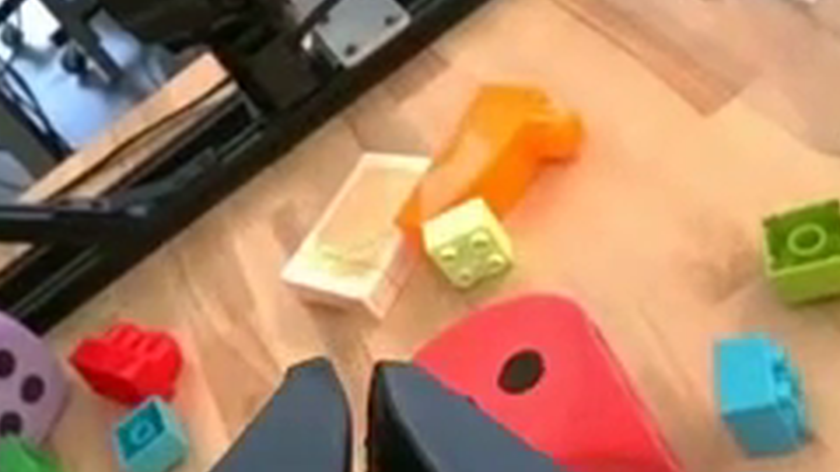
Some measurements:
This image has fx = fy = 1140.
If the photo were rotated 180 degrees, would the orange block seen at <519, 134> be to the right or left of the light blue block seen at <757, 382>?
right
Which has less clearance from the photo's bottom edge, the orange block seen at <519, 134> or the light blue block seen at <757, 382>?
the light blue block
If a caption for this image read 'the light blue block seen at <757, 382> is on the right, the orange block seen at <519, 134> is on the left', would the caption contain an error?
no
